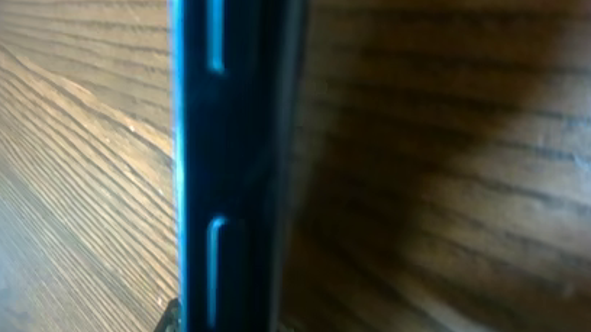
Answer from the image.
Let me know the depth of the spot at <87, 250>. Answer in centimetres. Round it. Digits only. 21
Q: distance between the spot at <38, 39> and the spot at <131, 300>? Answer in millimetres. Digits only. 129
